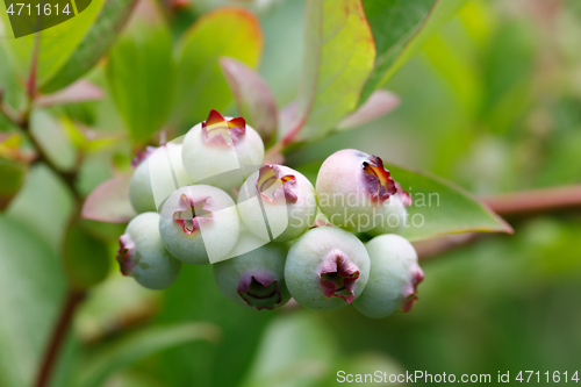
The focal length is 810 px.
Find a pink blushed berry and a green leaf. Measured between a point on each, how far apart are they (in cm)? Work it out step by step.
Pink blushed berry: pixel (353, 190), depth ~ 10.9 cm
Green leaf: pixel (443, 207), depth ~ 12.8 cm
Difference across the image ~ 1.6 cm
Depth difference = 12.8 - 10.9 = 1.9 cm
Straight-line distance = sqrt(difference across the image**2 + depth difference**2) = sqrt(1.6**2 + 1.9**2) = 2.5 cm
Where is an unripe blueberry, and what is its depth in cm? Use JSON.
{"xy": [327, 269], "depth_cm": 10.6}
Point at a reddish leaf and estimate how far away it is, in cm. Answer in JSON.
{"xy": [251, 97], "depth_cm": 13.9}
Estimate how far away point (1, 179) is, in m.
0.144
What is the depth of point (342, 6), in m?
0.122
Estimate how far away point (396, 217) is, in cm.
11.8
